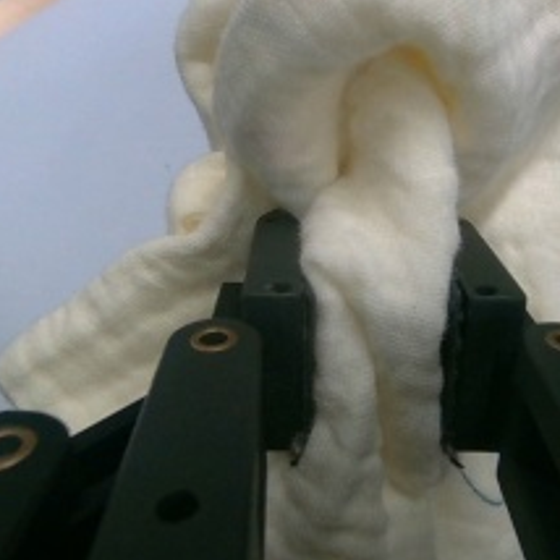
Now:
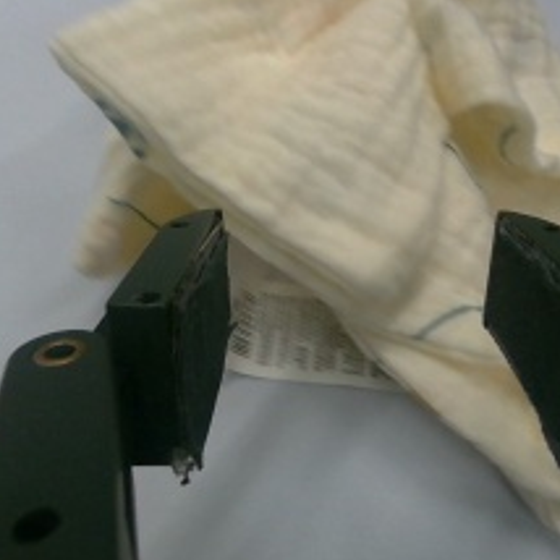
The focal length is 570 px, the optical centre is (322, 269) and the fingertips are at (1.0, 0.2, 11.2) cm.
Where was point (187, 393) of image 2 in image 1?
[421, 459]
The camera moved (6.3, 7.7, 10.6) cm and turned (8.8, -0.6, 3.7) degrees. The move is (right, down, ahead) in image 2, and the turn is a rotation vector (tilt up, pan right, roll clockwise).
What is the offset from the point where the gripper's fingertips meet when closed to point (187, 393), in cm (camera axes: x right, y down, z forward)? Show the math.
In image 1: (421, 459)
Lens distortion: small
With the camera's turn undone = (421, 459) rotated by (-8.8, 0.6, -3.7) degrees = (450, 555)
Parallax in x = 450 − 187 = 263 px
Pixels from centre = 450 − 322 = 128 px
Depth = (focal length × move right − pixels from centre × move ahead) ÷ parallax = (570 × 6.3 − 128 × 10.6) ÷ 263 = (3591 − 1356.8) ÷ 263 = 2234.2 ÷ 263 = 8.5 cm
Right of the camera = (x − centre x) × depth ÷ focal length = (187 − 322) × 8.5 ÷ 570 = -2.0 cm
Down from the camera = (y − centre y) × depth ÷ focal length = (393 − 269) × 8.5 ÷ 570 = 1.8 cm
Offset = (right, down, depth) − fingertips = (-2.0, 1.8, 8.5) − (1.0, 0.2, 11.2) = (-3.0, 1.6, -2.7) cm
Is that point where the fingertips would close? maybe
